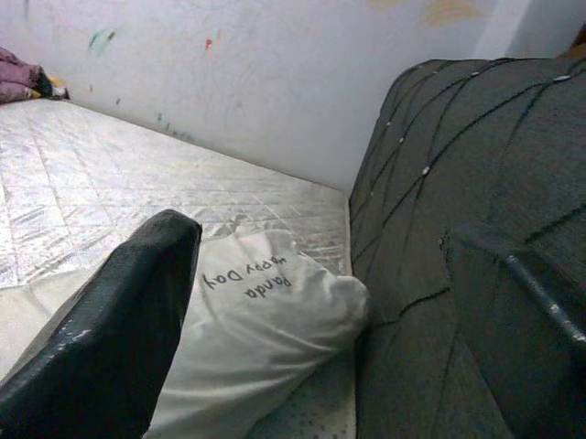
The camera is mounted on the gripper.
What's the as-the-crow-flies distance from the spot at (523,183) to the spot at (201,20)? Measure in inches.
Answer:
53.2 inches
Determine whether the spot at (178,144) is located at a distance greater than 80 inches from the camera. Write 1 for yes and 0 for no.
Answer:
0
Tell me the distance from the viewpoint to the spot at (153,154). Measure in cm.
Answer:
130.4 centimeters
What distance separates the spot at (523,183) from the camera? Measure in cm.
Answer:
34.6 centimeters
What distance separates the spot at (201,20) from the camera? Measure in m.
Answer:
1.371 meters
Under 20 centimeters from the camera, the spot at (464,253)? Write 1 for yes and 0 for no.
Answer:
1
